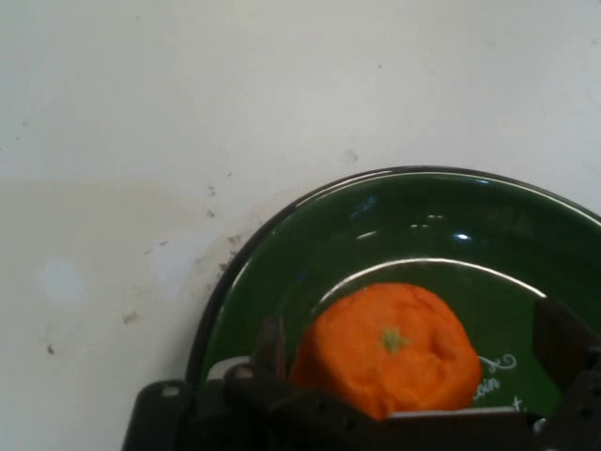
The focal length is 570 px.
Operator: Which is closer to where the photo was taken from, the spot at pixel (500,208) or the green plate seen at (282,272)?
(1) the spot at pixel (500,208) (2) the green plate seen at (282,272)
Robot: 2
Operator: What is the distance between the camera and the orange fruit seen at (390,347)?
(1) 0.260 m (2) 0.185 m
Robot: 2
Operator: Relative to the camera, is the spot at pixel (147,171) nearer than the spot at pixel (383,103)?
(1) Yes (2) No
Robot: 1
Operator: For my depth test, please say which of the spot at pixel (362,34) and the spot at pixel (35,423) is the farther object.
(1) the spot at pixel (35,423) (2) the spot at pixel (362,34)
Robot: 2
